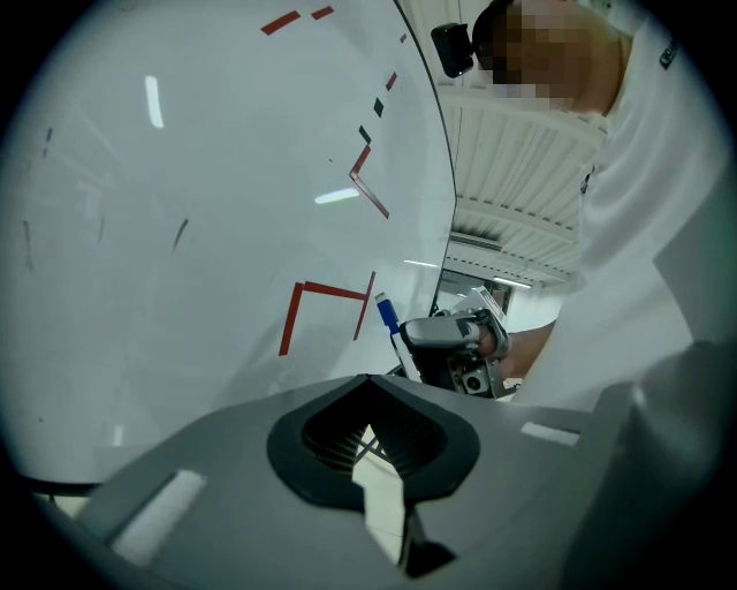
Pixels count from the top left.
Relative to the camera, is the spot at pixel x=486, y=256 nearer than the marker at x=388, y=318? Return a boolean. false
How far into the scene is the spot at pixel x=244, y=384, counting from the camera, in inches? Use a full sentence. The estimated depth of the spot at pixel x=244, y=384 from the camera is 5.3 in.
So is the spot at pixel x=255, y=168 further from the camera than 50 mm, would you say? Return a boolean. true
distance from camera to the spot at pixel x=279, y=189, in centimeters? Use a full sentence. The distance between the lens and the spot at pixel x=279, y=189 is 12.5 cm.
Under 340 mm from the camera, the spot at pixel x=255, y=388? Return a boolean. true
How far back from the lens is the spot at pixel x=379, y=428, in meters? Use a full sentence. From the viewpoint of this photo, the spot at pixel x=379, y=428 is 0.089 m away.
